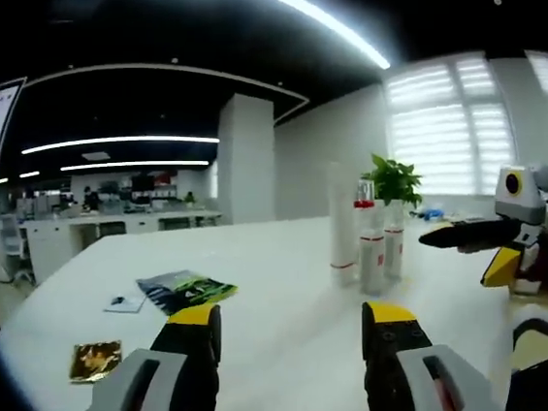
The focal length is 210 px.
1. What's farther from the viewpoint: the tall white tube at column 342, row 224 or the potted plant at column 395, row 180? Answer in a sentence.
Between the tall white tube at column 342, row 224 and the potted plant at column 395, row 180, the more distant from the lens is the potted plant.
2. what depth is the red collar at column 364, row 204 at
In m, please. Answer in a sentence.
Seen from the camera, the red collar at column 364, row 204 lies at a depth of 0.32 m.
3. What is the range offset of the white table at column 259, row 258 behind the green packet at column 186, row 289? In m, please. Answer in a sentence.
In this image, the white table at column 259, row 258 is behind the green packet at column 186, row 289 by roughly 0.19 m.
